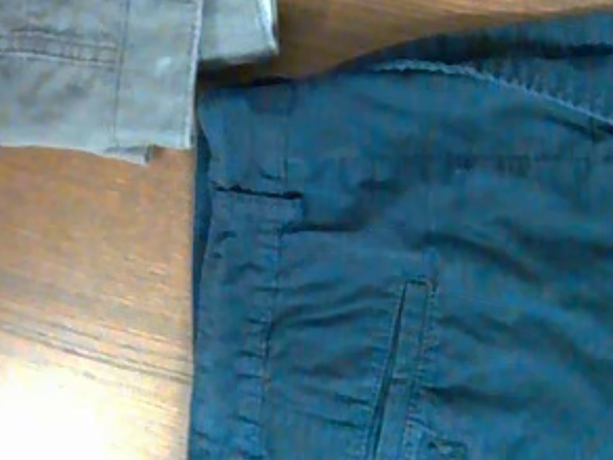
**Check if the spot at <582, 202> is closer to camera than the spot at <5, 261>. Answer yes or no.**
yes

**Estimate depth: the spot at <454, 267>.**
about 32.0 centimetres

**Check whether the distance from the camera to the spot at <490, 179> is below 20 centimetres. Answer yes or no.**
no

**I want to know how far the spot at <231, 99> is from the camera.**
about 32.0 centimetres

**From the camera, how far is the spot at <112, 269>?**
about 36.7 centimetres

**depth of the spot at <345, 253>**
about 32.7 centimetres

